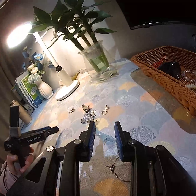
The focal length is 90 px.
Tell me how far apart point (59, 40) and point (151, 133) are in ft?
1.985

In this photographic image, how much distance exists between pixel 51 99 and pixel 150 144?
1.891 feet

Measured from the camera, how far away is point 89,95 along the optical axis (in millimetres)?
345

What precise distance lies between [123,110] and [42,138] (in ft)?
0.687

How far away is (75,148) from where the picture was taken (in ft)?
0.224

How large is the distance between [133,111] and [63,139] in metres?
0.199

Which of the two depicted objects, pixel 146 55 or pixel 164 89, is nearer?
pixel 164 89

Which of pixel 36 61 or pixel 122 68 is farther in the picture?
pixel 36 61

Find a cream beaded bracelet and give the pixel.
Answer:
(195, 89)

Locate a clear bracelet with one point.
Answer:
[193, 75]

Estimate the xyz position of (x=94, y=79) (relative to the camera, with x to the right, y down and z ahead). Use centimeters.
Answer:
(-1.6, -8.8, 42.4)

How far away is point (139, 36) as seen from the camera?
13.00 inches

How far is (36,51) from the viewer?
1.674ft

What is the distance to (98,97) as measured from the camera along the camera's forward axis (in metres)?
0.305

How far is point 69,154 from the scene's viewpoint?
6.1 cm

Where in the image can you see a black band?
[171, 68]

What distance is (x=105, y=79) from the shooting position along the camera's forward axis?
1.256 feet

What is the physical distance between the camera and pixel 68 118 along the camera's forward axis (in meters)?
0.294

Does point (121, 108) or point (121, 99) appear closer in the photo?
point (121, 108)

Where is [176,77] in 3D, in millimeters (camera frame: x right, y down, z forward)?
(185, -51, 157)
